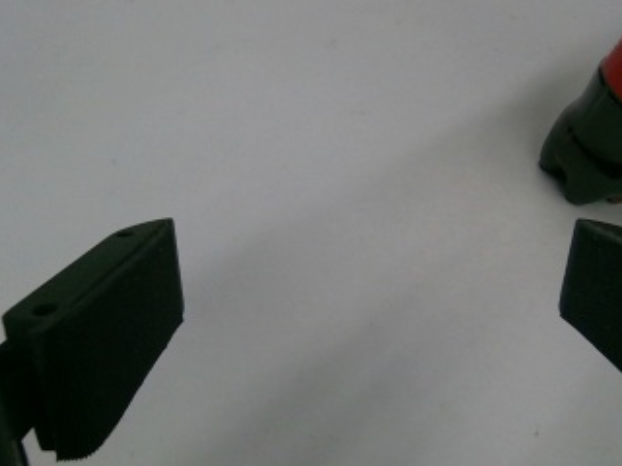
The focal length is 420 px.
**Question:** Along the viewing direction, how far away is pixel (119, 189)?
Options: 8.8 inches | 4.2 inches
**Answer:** 8.8 inches

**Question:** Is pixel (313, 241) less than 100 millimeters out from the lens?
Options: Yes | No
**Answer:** No

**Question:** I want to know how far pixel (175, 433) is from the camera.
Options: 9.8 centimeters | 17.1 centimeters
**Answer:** 17.1 centimeters

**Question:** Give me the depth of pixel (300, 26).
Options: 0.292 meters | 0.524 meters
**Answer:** 0.292 meters

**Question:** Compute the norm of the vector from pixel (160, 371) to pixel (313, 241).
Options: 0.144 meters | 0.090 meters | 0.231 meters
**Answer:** 0.090 meters

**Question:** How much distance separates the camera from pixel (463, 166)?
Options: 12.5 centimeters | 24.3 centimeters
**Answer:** 24.3 centimeters

